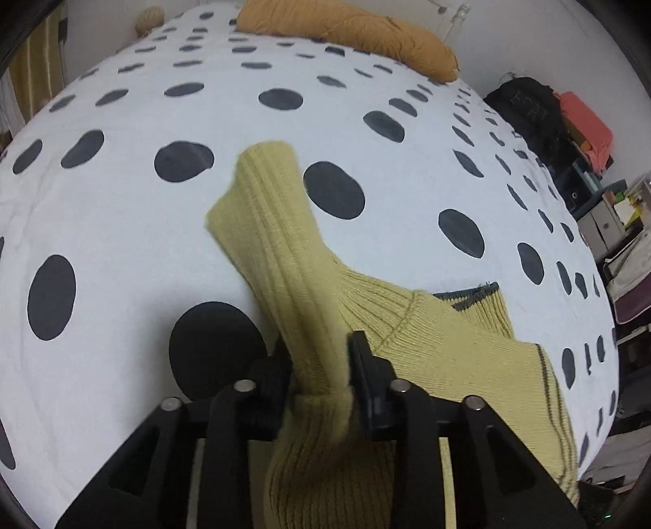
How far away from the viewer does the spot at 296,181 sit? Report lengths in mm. 122 mm
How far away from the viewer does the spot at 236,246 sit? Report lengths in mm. 145 mm
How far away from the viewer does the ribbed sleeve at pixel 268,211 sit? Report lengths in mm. 118 mm
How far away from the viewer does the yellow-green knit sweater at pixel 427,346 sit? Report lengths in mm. 130 mm
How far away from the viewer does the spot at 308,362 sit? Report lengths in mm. 100 mm
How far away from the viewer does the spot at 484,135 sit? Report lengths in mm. 485 mm
